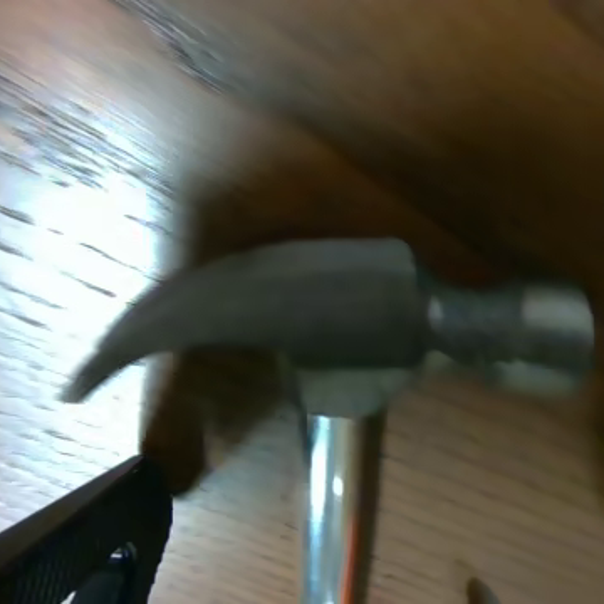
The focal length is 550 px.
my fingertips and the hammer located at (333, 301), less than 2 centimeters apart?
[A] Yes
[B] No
[B] No
